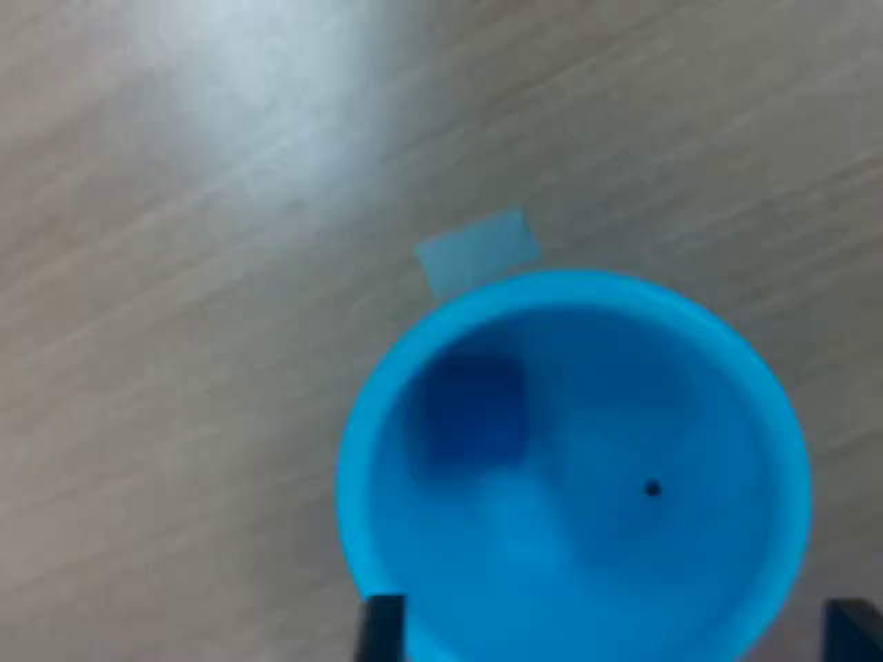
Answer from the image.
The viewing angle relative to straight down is 10 degrees.
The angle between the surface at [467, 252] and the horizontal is 0 degrees.
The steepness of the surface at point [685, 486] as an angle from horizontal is 73 degrees.
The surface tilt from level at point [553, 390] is 8 degrees.
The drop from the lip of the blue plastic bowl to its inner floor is 7.0 cm.
